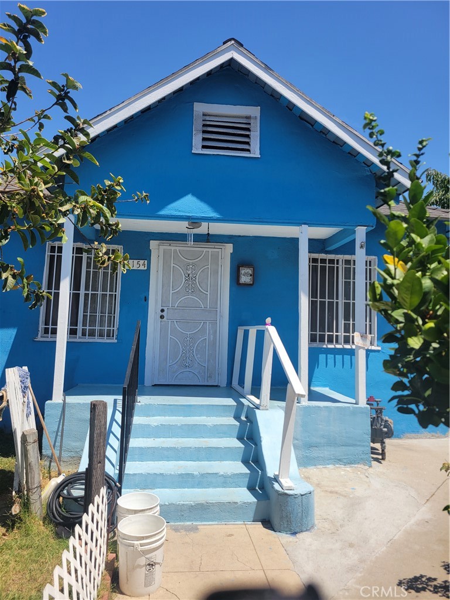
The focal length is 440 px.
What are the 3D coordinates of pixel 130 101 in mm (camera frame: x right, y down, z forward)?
(-1201, -2524, 5562)

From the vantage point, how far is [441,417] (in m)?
1.46

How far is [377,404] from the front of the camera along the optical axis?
6961 mm

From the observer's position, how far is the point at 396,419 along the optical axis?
7.54 meters

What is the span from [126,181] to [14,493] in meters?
3.88

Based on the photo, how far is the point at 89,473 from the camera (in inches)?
134

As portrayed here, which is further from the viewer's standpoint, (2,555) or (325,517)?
(325,517)

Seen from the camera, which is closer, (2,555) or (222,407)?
(2,555)

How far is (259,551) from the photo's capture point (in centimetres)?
378

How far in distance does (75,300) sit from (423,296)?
20.8 feet

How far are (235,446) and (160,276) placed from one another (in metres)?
3.21

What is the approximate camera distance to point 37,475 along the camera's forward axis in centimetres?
422

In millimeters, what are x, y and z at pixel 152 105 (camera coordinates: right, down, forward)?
(-980, -2637, 5934)

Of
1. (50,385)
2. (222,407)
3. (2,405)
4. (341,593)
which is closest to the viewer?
(341,593)

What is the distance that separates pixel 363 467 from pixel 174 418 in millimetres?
2560

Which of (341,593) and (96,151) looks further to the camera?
(96,151)

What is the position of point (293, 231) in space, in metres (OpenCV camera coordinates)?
(1.09, -1.09, 7.00)

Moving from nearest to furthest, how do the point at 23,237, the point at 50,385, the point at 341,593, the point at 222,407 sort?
the point at 23,237 < the point at 341,593 < the point at 222,407 < the point at 50,385

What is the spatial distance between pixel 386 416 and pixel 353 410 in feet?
5.65

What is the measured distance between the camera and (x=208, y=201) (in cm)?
595

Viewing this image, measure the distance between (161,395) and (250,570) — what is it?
119 inches

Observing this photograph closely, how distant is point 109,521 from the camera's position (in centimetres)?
398

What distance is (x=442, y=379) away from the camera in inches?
54.2
